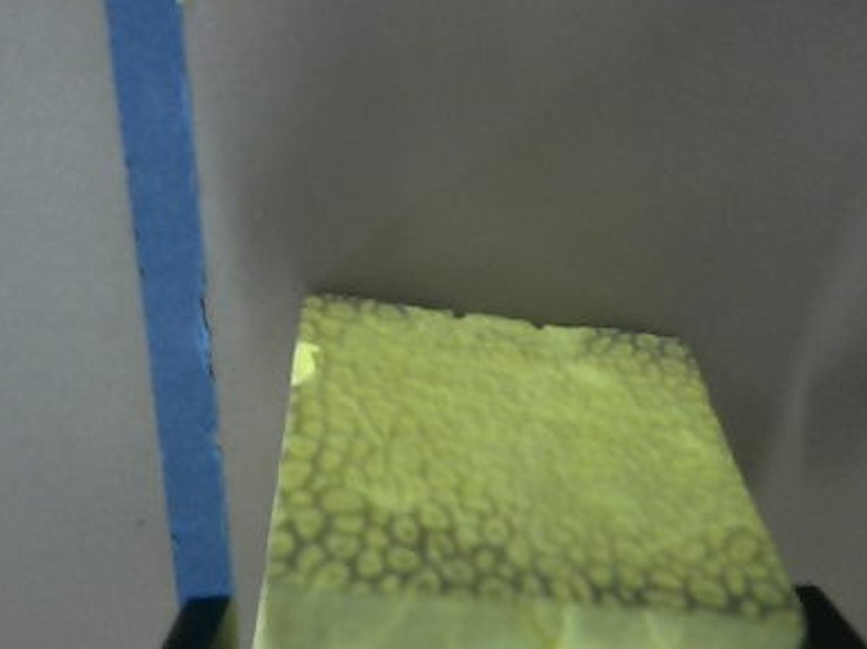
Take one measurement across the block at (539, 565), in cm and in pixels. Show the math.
Real size ≈ 5.7 cm
Opposite edges: (269, 535), (794, 595)
Apparent size = √((794 − 269)² + (595 − 535)²) = 528 px
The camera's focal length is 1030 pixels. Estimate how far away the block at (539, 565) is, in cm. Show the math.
Distance from the camera = focal length × real size / apparent size = 1030 × 5.7 / 528 = 11.1 cm
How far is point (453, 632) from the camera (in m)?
0.106
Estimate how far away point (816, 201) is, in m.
0.153
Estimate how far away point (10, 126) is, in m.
0.144
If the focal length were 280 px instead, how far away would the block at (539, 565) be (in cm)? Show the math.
Distance from the camera = focal length × real size / apparent size = 280 × 5.7 / 528 = 3.0 cm
